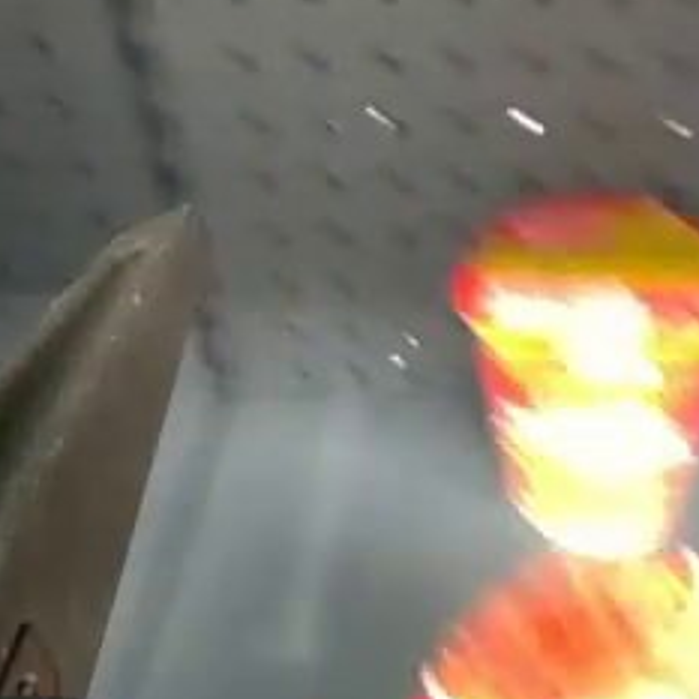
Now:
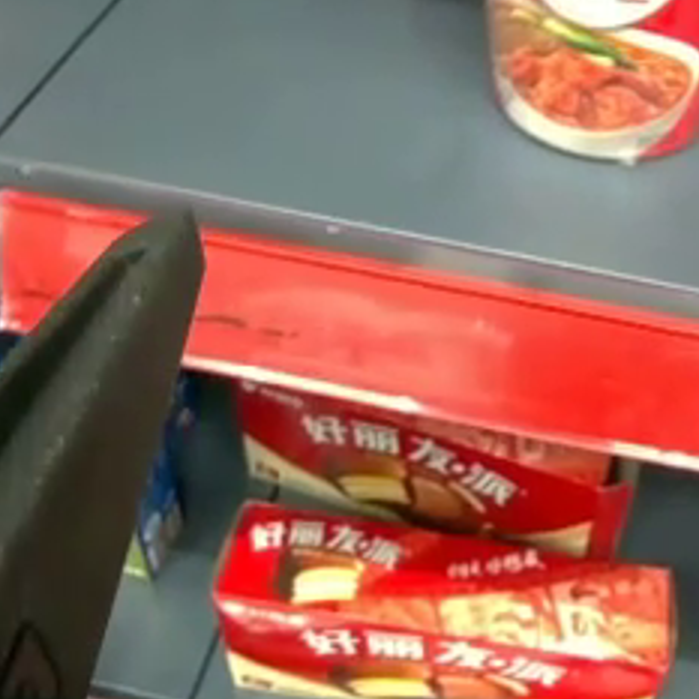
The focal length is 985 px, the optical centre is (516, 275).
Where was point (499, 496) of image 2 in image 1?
out of view
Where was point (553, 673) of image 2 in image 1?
out of view
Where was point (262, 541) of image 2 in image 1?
out of view
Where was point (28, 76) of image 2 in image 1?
out of view
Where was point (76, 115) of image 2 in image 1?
out of view
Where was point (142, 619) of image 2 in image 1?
out of view
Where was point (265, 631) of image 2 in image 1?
out of view
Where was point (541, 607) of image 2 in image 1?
out of view
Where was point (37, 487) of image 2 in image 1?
on the gripper
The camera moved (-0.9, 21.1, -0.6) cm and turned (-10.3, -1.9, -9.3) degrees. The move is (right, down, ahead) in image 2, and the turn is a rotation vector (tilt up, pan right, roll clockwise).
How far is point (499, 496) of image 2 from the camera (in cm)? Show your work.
In image 1: out of view, so can't triangulate
Depth ≈ 61.8 cm
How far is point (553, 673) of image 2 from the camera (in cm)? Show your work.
In image 1: out of view, so can't triangulate
Depth ≈ 54.8 cm
